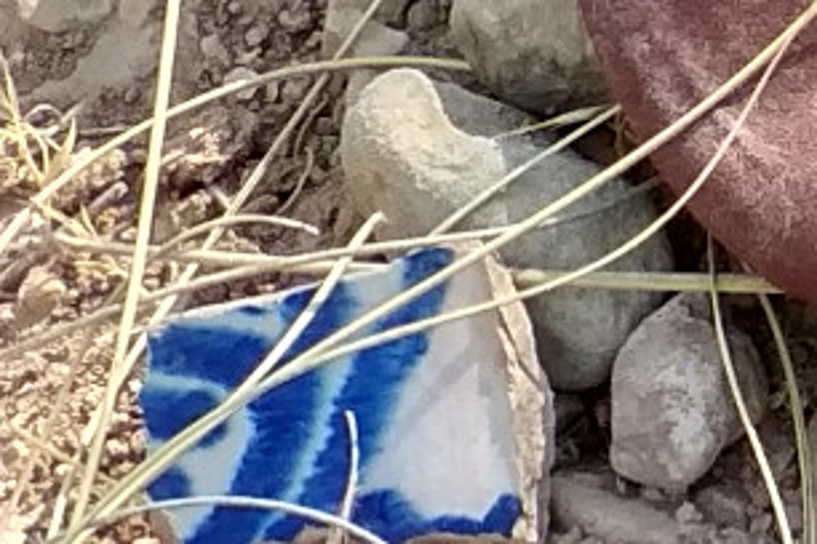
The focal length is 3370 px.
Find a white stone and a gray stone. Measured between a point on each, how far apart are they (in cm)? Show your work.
White stone: pixel (524, 4), depth ≈ 50.5 cm
Gray stone: pixel (495, 193), depth ≈ 48.7 cm
Offset across the image ≈ 2.7 cm
Depth offset = 50.5 - 48.7 = 1.8 cm
Total distance = √(offset across the image² + depth offset²) = √(2.7² + 1.8²) = 3.2 cm
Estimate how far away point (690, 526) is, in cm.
46.9
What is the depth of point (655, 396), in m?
0.471
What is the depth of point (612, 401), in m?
0.478
